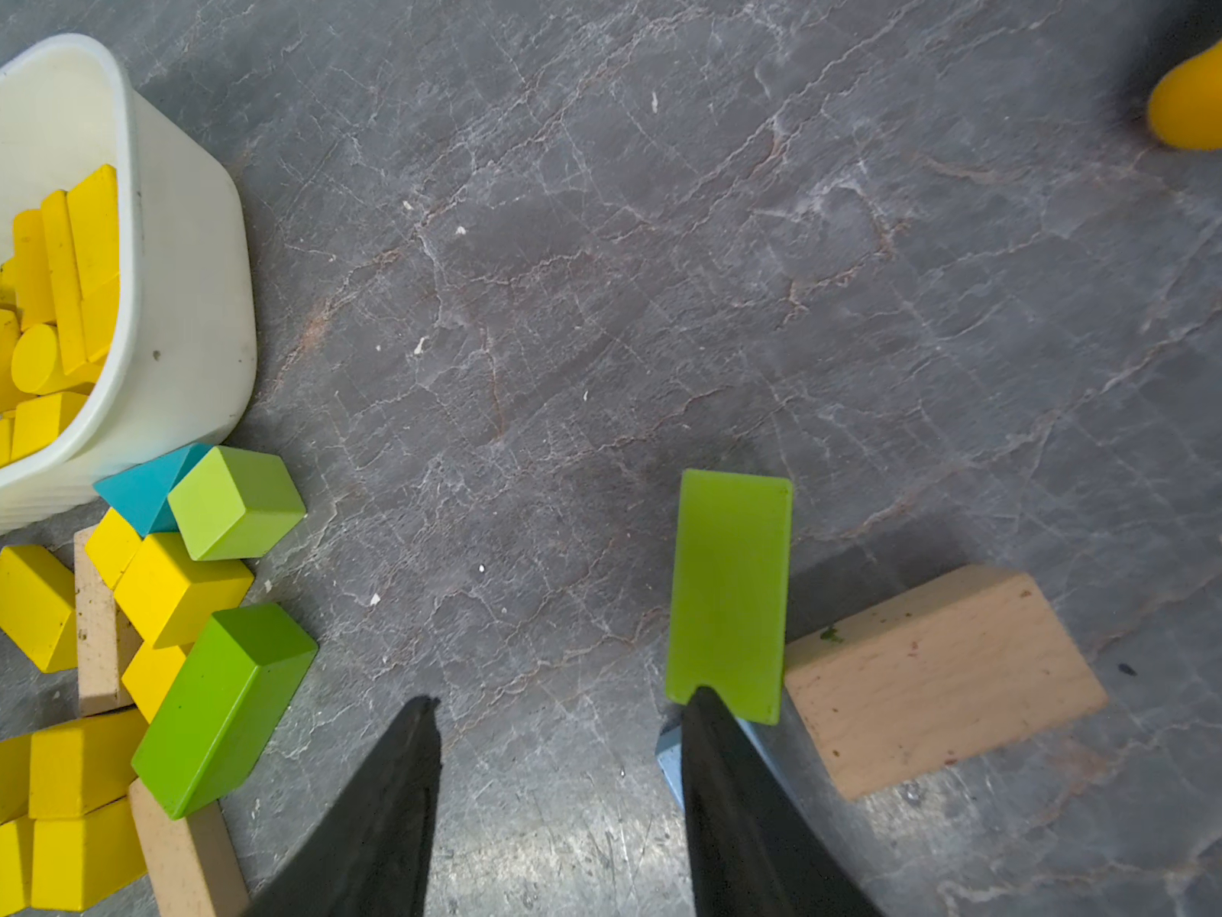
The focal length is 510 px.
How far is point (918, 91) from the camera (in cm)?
16.7
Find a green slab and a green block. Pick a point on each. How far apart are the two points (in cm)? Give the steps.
Green slab: at (238, 501), depth ≈ 18.9 cm
Green block: at (732, 552), depth ≈ 13.8 cm
Difference across the image ≈ 16.4 cm
Depth difference = 18.9 - 13.8 = 5.1 cm
Straight-line distance = √(difference across the image² + depth difference²) = √(16.4² + 5.1²) = 17.2 cm
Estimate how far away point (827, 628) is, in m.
0.149
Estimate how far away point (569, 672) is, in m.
0.175
